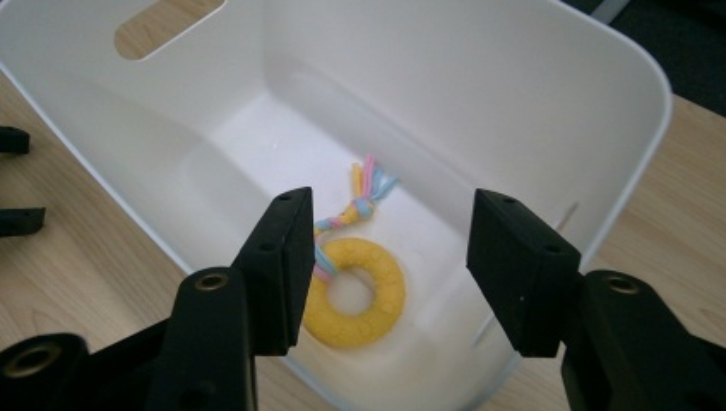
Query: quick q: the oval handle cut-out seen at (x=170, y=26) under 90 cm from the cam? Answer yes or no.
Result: Yes.
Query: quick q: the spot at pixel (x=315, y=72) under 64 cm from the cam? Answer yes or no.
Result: Yes.
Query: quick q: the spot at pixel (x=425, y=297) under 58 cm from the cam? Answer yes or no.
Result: Yes.
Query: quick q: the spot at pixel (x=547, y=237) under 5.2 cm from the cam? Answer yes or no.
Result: No.
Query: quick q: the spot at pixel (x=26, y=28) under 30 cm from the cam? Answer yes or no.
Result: Yes.
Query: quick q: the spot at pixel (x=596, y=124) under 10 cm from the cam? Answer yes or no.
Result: No.
